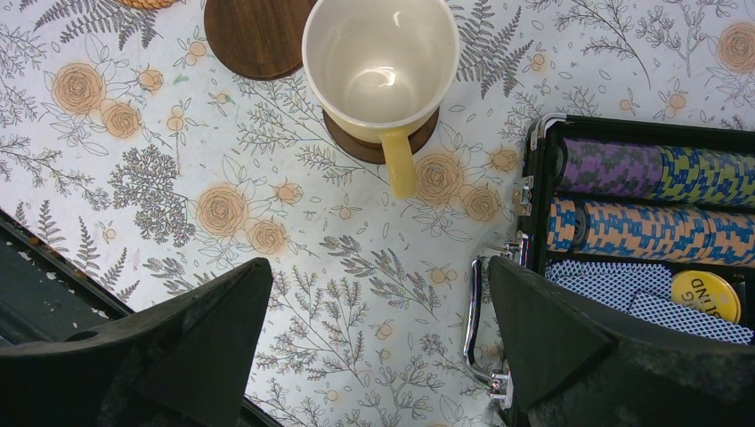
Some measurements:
What left-right shift would put the TCP in line with the open black case at pixel x=535, y=177? (Unit: inches)
right 4.3
What left-right shift would put the TCP in line with the dark brown coaster at pixel x=364, y=152? (Unit: inches)
left 0.5
How close are the fingertips to the yellow cup at pixel x=382, y=62, distance-wise? (Unit: inches) Just the number.
7.7
What's the remaining forward stroke to the dark brown coaster at pixel x=364, y=152? (Unit: inches) Just the number.
5.8
